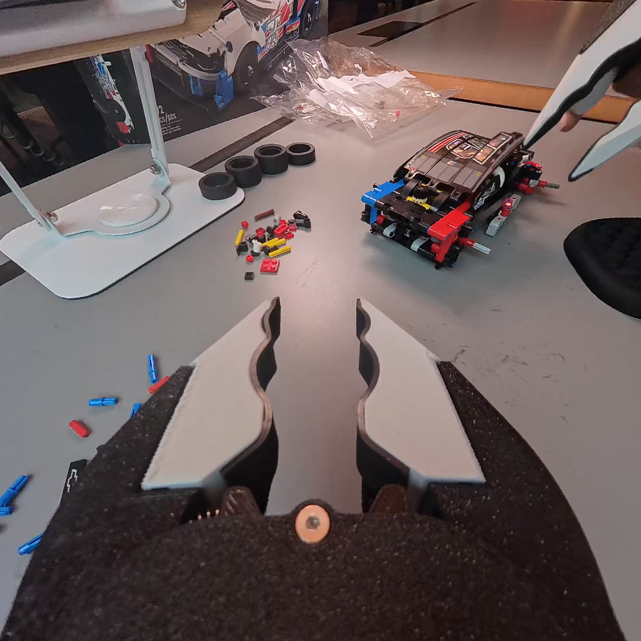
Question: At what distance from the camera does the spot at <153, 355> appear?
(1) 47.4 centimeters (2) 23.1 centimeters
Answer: (2)

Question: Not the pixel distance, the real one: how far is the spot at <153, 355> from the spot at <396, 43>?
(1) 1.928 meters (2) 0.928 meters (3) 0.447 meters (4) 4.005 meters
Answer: (2)

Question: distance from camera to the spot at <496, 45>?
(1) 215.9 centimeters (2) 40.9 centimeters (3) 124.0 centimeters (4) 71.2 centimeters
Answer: (4)

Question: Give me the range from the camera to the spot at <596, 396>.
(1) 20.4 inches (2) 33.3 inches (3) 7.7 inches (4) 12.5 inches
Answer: (3)

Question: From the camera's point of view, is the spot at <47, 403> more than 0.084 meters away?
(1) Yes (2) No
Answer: (1)

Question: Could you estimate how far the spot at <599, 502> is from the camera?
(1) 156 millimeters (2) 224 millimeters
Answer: (1)

